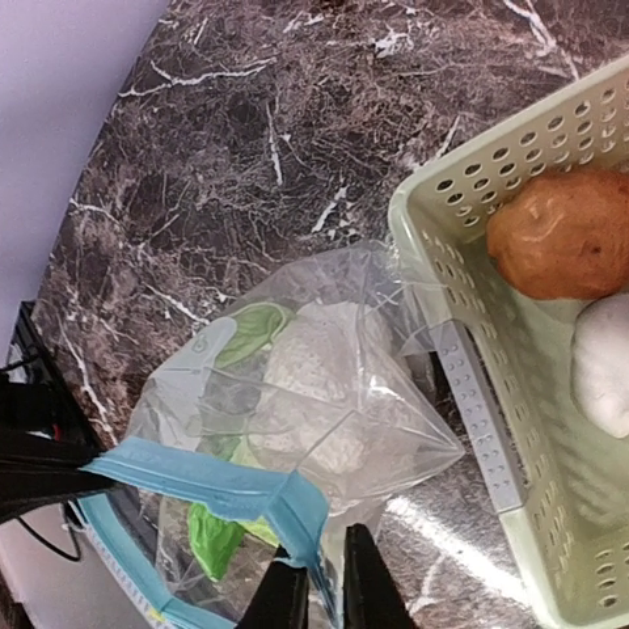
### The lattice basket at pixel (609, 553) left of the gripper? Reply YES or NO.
NO

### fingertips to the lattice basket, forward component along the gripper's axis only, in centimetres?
4.3 centimetres

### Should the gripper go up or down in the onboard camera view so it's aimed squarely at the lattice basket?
down

